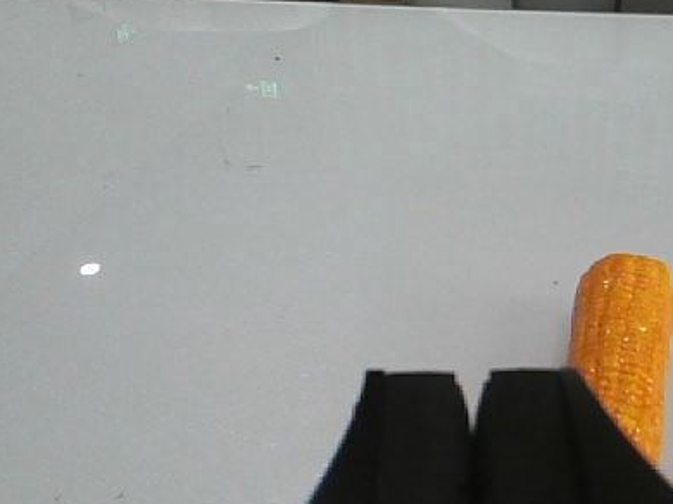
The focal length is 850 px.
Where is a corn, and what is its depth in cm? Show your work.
Pixel: (623, 320)
Edge pixels: (570, 351), (668, 360)
Span in pixels = sqrt((668 - 570)**2 + (360 - 351)**2) = 98 px
Physical span ~ 3.9 cm
Distance from the camera = focal length * physical span / span in pixels = 850 * 3.9 / 98 = 33.8 cm
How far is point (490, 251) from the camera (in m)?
0.471
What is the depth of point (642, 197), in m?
0.524
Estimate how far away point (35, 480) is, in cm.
33.1
